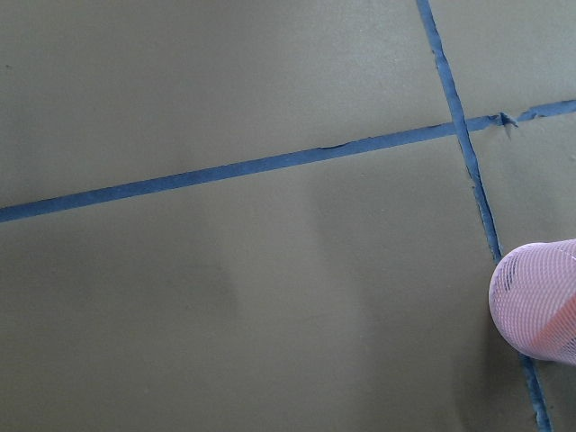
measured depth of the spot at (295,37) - 32.6cm
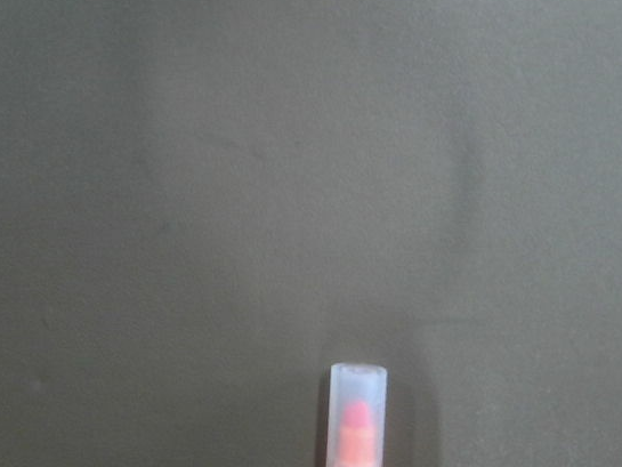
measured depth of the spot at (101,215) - 15.5cm
